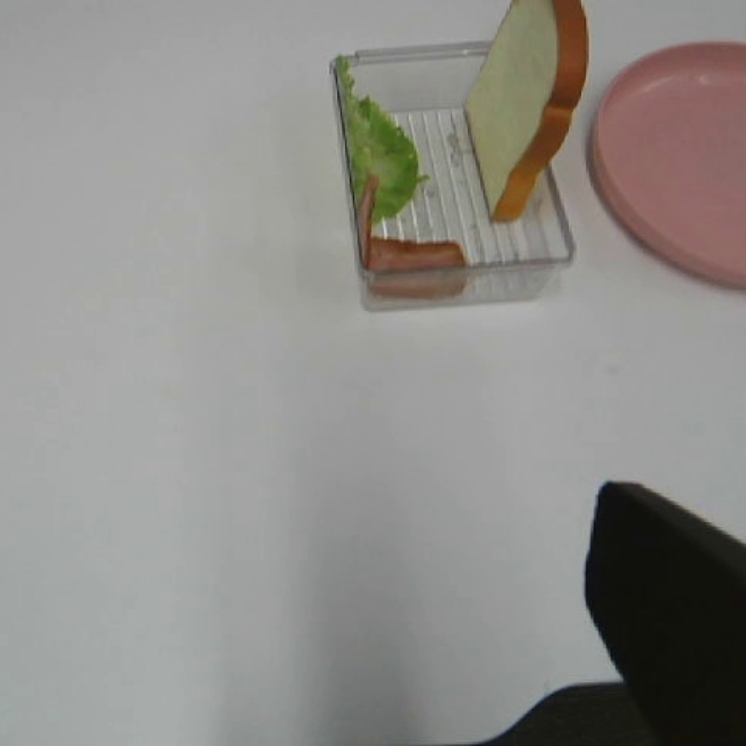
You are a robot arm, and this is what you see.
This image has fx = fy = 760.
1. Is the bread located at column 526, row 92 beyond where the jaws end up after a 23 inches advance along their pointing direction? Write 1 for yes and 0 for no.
0
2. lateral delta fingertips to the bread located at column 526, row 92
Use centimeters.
Around 15.9 centimeters to the right.
